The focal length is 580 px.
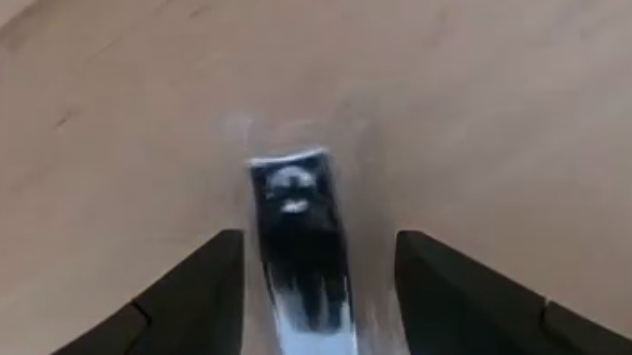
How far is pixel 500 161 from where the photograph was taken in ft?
0.393

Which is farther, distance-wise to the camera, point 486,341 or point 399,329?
point 399,329

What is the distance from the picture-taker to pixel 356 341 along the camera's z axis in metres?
0.121

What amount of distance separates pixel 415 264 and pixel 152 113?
6.2 centimetres

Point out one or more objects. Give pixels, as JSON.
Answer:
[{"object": "small clear-wrapped toiletry", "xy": [302, 263]}]

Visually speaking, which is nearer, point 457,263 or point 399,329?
point 457,263

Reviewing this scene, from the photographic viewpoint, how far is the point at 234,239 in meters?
0.102

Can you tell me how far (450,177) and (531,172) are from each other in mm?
16

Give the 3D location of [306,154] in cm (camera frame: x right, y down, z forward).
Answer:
(-0.2, -0.5, 11.8)

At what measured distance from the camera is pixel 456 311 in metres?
0.081

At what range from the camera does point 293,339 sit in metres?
0.120

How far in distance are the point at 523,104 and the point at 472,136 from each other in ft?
0.039

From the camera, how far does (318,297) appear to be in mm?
118

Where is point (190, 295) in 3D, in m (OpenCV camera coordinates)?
(-0.017, 0.016, 0.077)

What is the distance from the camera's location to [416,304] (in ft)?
0.314

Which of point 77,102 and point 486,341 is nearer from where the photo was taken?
point 486,341

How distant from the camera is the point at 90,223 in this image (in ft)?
0.398

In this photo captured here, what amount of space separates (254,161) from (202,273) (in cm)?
3.8
